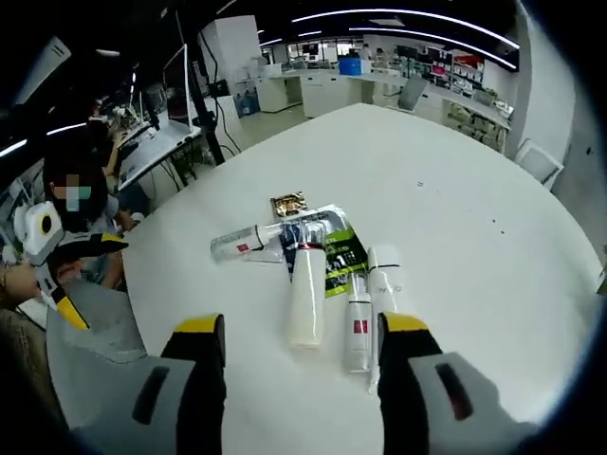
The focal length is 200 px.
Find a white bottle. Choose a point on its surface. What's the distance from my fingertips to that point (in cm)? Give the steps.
Where the fingertips would meet: at (317, 308), depth ≈ 12.8 cm
White bottle: at (305, 296), depth ≈ 21.1 cm
Forward = object depth - fingertip depth = 21.1 - 12.8 = 8.3 cm
Right of the fingertips ≈ -0.6 cm
Down from the fingertips ≈ 2.0 cm
Distance = √(forward² + right² + down²) = √(8.3² + (-0.6)² + 2.0²) = 8.6 cm
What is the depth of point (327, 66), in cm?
331.2
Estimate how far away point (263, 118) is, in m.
3.01
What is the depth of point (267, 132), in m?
2.44
